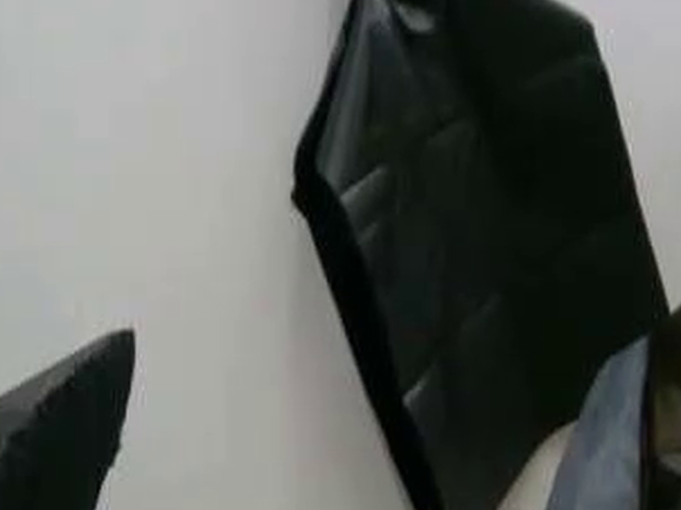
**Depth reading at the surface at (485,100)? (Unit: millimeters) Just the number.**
628

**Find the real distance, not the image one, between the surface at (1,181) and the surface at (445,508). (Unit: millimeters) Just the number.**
360

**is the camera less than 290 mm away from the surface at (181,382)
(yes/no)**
no

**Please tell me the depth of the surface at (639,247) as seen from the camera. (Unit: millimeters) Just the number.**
663

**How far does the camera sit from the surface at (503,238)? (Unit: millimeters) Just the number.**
623

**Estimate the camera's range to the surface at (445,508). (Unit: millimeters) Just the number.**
559

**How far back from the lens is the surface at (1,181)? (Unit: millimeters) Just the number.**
477

